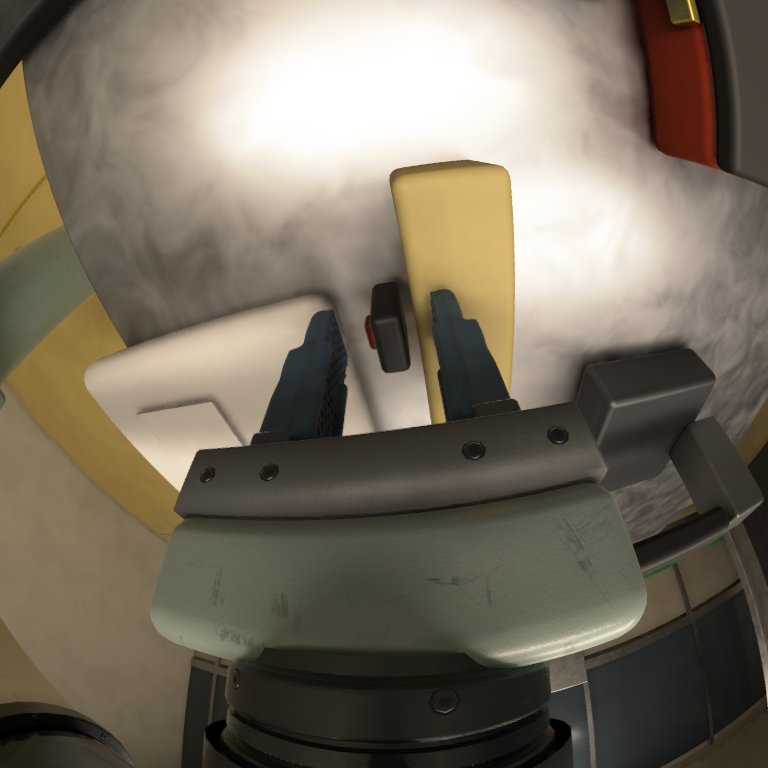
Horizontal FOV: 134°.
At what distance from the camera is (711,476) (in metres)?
0.179

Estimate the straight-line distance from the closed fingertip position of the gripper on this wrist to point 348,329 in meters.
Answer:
0.076

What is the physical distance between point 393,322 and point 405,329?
20 mm

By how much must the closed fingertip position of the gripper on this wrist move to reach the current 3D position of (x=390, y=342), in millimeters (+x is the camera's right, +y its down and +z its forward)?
(2, 7, 9)

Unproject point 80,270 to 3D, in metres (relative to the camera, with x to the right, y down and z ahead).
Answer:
(-0.834, -0.312, 0.586)

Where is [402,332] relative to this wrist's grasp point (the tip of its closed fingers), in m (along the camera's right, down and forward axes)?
(0.008, 0.002, 0.007)

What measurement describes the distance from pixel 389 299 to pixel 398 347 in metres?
0.025

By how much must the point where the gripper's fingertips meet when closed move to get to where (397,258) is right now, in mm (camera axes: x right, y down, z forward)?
(7, -49, 37)

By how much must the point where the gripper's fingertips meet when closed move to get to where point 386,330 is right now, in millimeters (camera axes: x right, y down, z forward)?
(0, 2, 4)

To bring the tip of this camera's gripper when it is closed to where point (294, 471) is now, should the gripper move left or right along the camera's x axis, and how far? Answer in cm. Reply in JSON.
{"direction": "left", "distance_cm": 2.0}

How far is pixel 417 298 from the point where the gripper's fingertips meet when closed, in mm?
19

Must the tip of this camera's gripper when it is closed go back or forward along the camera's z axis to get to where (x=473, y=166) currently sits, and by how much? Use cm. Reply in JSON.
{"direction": "back", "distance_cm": 4.4}

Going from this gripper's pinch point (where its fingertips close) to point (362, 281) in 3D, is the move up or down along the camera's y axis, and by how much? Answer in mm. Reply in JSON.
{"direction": "up", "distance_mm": 37}

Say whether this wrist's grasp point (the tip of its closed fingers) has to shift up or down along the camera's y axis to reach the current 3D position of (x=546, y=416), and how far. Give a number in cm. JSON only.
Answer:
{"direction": "down", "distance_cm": 3.4}

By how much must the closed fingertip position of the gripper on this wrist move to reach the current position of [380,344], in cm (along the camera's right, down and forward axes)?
(-0.3, 0.8, 1.0)

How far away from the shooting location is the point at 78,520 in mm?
1823

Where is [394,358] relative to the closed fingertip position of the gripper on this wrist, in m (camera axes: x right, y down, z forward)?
(0.004, 0.014, 0.015)

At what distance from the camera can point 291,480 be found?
0.210ft

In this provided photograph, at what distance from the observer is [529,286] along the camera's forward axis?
198mm
